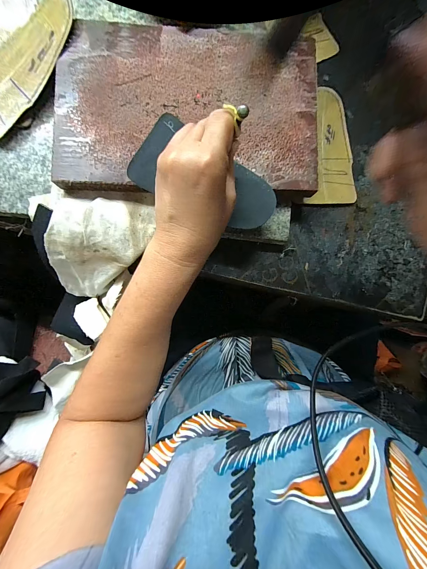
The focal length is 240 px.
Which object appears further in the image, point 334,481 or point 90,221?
point 90,221

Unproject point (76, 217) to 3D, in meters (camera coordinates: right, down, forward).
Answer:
(-0.146, -0.072, 0.253)

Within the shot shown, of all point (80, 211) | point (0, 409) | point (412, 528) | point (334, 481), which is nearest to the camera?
point (412, 528)

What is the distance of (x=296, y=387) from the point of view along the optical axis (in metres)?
0.282

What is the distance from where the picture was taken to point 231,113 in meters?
0.177

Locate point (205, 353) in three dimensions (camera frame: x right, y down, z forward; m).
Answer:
(-0.012, 0.112, 0.387)

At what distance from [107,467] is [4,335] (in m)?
0.426

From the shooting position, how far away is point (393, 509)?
163 mm

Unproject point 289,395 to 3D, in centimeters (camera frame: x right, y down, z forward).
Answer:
(8.6, 12.6, 27.0)

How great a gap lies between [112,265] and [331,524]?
30.0cm

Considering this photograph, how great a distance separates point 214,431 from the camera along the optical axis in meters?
0.217

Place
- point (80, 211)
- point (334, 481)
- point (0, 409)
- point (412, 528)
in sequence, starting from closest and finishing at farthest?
point (412, 528), point (334, 481), point (80, 211), point (0, 409)

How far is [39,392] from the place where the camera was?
45.6 cm

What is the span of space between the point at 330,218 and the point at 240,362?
22.9 cm

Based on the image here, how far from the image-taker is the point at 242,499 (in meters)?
0.180

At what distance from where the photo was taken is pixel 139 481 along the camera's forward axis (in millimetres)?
191

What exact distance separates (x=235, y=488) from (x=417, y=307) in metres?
0.294

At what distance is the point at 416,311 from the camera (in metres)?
0.298

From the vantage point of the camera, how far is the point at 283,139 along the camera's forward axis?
261mm

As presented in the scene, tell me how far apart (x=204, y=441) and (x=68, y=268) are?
0.243 meters

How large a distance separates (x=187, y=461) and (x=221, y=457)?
0.103 feet

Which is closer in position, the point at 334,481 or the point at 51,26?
the point at 334,481

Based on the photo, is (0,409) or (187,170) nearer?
(187,170)
